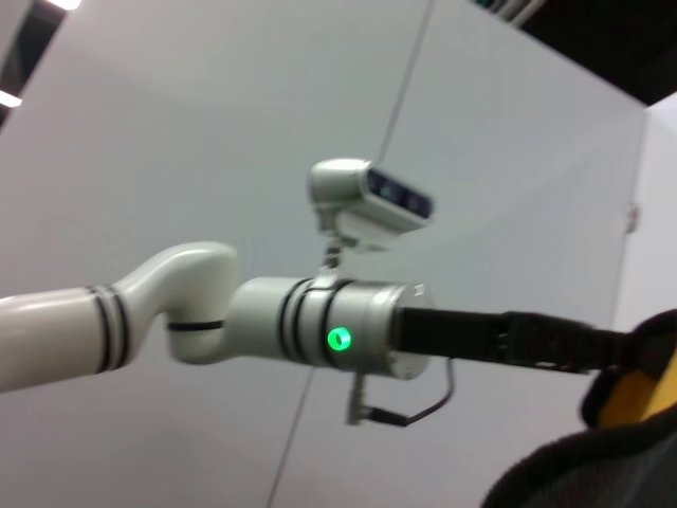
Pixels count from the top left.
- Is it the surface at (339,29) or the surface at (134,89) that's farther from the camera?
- the surface at (339,29)
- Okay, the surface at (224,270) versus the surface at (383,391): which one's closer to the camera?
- the surface at (224,270)
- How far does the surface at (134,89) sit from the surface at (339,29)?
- 28.3 cm
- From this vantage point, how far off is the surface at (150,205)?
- 69.7 cm
